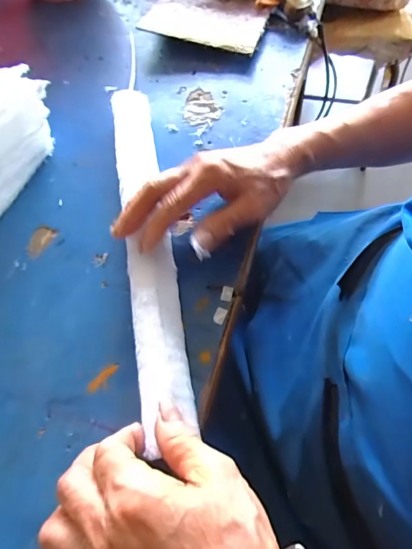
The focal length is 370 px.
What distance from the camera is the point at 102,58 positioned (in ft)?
1.494

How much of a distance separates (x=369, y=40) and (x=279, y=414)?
0.872 meters

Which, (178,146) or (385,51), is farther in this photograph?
(385,51)

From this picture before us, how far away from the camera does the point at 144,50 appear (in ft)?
1.476

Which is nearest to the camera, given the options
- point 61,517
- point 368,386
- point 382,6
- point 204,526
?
point 204,526

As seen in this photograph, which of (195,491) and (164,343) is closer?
(195,491)

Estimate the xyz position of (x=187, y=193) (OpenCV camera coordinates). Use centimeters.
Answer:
(-1.2, -6.0, 26.4)

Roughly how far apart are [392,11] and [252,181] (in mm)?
840

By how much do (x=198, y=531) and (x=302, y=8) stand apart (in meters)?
0.545

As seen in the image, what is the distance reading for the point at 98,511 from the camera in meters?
0.187

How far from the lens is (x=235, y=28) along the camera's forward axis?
1.424 feet

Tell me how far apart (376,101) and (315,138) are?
78 mm

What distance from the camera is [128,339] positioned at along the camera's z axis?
285 mm

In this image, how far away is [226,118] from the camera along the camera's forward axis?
38.4 centimetres

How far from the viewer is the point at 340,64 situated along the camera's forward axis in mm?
1071

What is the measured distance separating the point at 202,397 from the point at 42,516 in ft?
0.361

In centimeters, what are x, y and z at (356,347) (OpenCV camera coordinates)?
(10.8, 5.1, 25.2)

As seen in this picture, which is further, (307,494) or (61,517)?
(307,494)

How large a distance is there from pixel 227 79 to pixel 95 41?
0.189m

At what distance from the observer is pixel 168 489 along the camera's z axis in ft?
0.598

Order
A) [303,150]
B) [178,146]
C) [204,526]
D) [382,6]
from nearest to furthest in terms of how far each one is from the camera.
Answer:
[204,526]
[303,150]
[178,146]
[382,6]

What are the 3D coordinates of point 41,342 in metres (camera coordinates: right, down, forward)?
(-0.116, 0.047, 0.288)

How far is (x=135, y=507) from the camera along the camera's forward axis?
0.567 feet
